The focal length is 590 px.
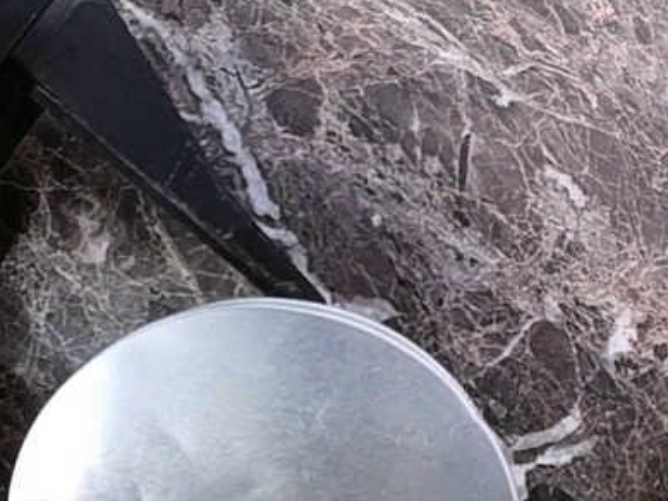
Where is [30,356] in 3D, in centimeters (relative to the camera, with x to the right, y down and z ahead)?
(-8.3, 3.0, 14.6)

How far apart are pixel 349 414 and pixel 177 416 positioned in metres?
0.026

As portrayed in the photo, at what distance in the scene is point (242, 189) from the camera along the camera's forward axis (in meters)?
0.156

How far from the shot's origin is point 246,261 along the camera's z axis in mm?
110

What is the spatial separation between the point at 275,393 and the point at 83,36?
6.6 centimetres

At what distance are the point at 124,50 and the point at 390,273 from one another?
0.299ft

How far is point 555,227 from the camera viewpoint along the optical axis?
160 millimetres

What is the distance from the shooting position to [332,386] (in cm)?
8.8

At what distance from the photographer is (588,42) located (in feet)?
0.558

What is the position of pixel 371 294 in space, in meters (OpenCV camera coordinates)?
(0.010, 0.011, 0.154)

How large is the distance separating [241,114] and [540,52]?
0.093m

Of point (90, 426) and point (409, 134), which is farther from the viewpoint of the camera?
point (409, 134)

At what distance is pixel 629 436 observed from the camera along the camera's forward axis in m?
0.153

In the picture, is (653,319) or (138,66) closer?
(138,66)

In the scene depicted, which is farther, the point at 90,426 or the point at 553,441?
the point at 553,441

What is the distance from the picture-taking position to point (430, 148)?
161mm

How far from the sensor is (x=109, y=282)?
0.150 m

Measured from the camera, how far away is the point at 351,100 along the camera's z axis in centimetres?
16.2

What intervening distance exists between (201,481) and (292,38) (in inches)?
4.94

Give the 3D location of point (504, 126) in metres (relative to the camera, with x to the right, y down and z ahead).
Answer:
(0.050, -0.035, 0.164)

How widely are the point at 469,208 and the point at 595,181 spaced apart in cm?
4.2
